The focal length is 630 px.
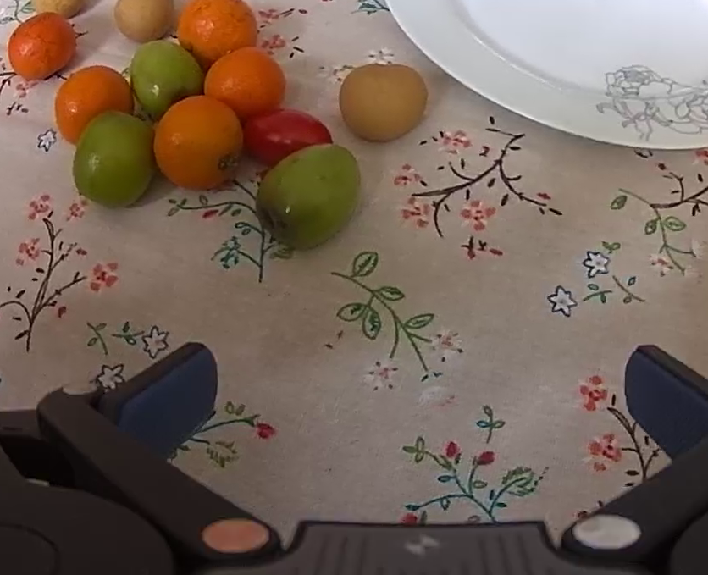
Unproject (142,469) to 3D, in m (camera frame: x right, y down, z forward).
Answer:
(-0.026, 0.023, 0.073)

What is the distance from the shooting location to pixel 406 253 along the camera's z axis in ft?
0.670

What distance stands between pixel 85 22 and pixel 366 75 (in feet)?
0.510

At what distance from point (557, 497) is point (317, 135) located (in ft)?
0.454

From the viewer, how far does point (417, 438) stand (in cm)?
17.8

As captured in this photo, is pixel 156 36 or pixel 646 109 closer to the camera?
pixel 646 109

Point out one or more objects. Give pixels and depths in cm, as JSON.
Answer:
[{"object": "empty white plate", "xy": [586, 6], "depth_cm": 25.9}, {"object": "floral tablecloth", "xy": [497, 311], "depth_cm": 19.5}]

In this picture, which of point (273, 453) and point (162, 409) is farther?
point (273, 453)

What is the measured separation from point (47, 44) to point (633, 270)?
0.249 m

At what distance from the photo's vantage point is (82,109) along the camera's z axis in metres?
0.209

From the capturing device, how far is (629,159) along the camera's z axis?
22.0 cm

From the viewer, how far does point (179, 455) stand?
0.177 m

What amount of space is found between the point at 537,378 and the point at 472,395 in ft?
0.068

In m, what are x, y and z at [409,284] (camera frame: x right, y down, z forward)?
(0.017, -0.001, 0.199)

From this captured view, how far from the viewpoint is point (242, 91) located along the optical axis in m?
0.211

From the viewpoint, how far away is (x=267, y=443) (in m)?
0.178

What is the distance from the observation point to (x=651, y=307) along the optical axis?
0.635 feet
